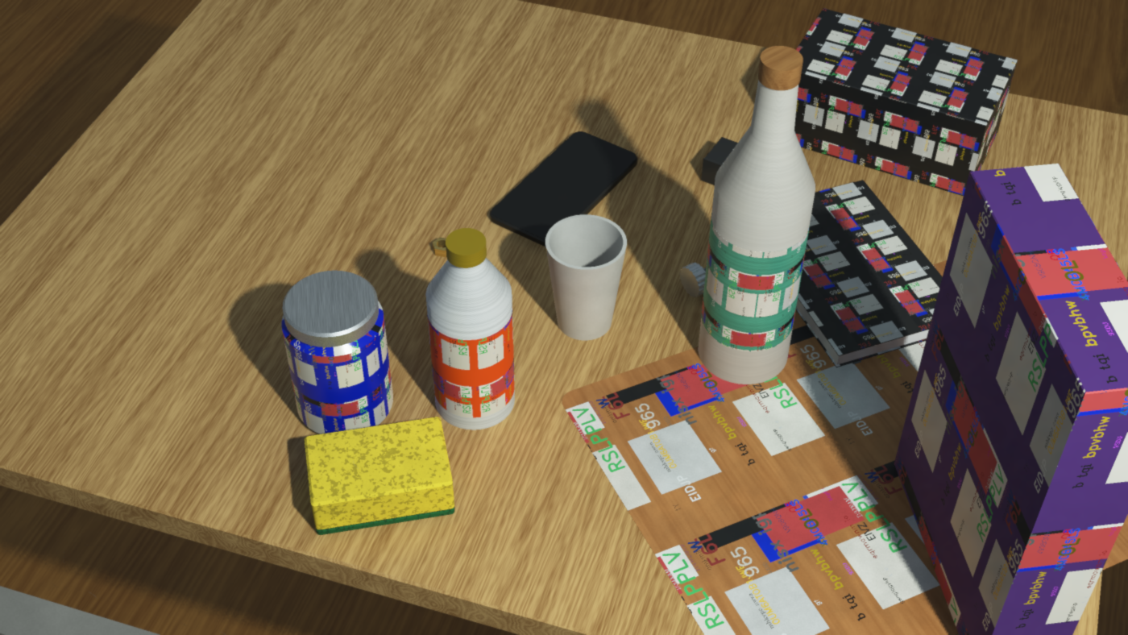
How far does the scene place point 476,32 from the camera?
158.0 cm

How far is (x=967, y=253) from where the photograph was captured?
971 mm

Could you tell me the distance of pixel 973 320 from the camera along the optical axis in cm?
97.1

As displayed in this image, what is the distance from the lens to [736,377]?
1221 millimetres

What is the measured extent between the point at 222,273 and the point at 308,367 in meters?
0.236

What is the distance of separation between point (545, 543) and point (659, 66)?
618mm

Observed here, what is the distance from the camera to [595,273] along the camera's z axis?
3.912 ft

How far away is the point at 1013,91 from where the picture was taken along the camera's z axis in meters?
2.834

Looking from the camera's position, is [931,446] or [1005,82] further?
[1005,82]

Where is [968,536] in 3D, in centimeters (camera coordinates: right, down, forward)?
(28.0, 15.1, 101.8)

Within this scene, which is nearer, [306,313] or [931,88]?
[306,313]

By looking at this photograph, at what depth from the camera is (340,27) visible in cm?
158.5

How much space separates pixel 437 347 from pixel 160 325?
28.5cm

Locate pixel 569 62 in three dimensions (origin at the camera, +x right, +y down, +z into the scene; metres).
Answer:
(0.005, -0.267, 1.543)

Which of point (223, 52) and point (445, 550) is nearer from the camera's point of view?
point (445, 550)

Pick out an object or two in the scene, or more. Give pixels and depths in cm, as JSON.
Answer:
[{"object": "bottle", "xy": [758, 234], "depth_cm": 110.7}, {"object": "jar", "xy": [337, 352], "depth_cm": 111.0}]

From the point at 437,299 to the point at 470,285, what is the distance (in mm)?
31

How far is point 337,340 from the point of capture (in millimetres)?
1103
